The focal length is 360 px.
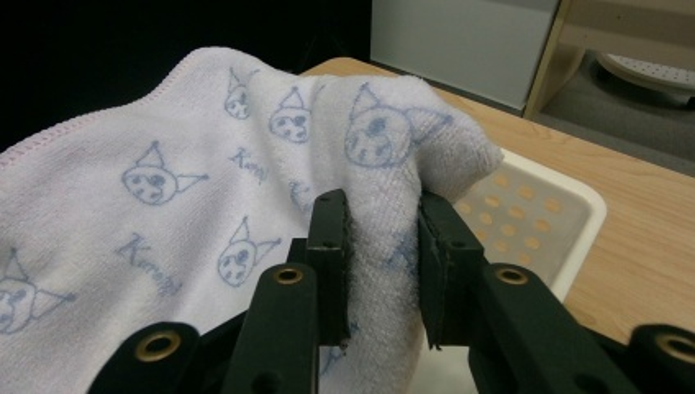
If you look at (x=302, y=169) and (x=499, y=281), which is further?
(x=302, y=169)

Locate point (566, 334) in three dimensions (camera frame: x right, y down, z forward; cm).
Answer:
(3.4, 2.1, 5.5)

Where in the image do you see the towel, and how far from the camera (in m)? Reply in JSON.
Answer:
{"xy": [205, 197], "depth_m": 0.138}

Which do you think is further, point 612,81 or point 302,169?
point 612,81

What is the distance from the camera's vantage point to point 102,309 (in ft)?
0.355

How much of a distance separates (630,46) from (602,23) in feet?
0.338

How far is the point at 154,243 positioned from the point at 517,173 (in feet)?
0.586

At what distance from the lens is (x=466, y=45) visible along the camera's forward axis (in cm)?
126.2

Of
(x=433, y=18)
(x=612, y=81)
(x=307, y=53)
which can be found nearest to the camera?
(x=307, y=53)

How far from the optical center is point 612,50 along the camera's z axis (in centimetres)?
104.2

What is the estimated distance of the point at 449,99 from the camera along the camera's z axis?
0.406 meters

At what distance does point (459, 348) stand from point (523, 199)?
0.093 m

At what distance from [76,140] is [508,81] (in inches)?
53.86

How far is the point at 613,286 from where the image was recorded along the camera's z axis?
0.230 metres

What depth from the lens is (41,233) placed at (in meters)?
0.116

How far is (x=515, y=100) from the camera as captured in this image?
1.290m

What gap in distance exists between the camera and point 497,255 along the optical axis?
231 mm

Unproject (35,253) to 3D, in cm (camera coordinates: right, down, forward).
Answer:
(-9.9, 1.8, 11.3)
